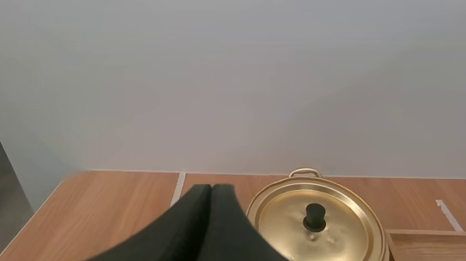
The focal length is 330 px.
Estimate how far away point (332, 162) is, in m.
0.60
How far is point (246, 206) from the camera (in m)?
0.54
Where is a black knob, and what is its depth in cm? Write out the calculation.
Position in the image: (313, 221)
Edges: (314, 203), (314, 231)
Apparent size = 231 - 203 = 28 px
Physical size ≈ 3.3 cm
Depth = focal length * physical size / apparent size = 330 * 3.3 / 28 = 38.9 cm
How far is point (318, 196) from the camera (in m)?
0.45
